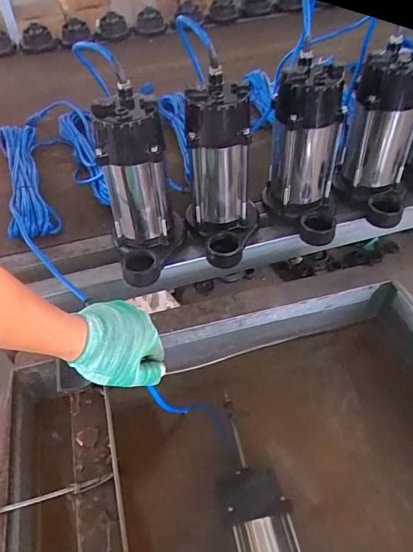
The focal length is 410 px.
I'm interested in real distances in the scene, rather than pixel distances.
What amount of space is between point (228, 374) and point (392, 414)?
245 mm

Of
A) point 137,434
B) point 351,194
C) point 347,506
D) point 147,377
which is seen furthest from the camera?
point 351,194

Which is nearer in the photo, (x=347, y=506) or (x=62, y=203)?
(x=347, y=506)

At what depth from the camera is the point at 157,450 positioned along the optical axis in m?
0.611

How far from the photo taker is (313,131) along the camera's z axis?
1.928ft

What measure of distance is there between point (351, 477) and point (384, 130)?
0.497m

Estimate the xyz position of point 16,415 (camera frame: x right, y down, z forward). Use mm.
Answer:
(-233, 171, 506)

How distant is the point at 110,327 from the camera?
0.474 m

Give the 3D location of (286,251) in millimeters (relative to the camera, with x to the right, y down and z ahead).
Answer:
(135, -42, 704)

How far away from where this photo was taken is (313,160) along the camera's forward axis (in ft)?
2.080

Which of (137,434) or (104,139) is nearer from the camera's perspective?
(104,139)

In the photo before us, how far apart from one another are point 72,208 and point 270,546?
61.8cm

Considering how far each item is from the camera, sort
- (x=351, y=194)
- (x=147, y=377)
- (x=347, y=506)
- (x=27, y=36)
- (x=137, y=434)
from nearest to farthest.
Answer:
(x=147, y=377) < (x=347, y=506) < (x=137, y=434) < (x=351, y=194) < (x=27, y=36)

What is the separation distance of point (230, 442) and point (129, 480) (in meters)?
0.151

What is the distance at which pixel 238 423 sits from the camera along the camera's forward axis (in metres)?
0.613

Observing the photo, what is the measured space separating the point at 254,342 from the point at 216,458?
17.2cm

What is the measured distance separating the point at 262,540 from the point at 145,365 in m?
0.259

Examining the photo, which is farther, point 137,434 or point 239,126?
point 137,434

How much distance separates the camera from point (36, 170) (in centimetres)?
80.1

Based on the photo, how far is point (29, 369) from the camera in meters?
0.546

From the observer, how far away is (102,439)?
471mm

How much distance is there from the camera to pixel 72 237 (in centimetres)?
69.6

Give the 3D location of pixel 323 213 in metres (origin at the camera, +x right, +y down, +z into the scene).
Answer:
(0.186, -0.100, 0.662)
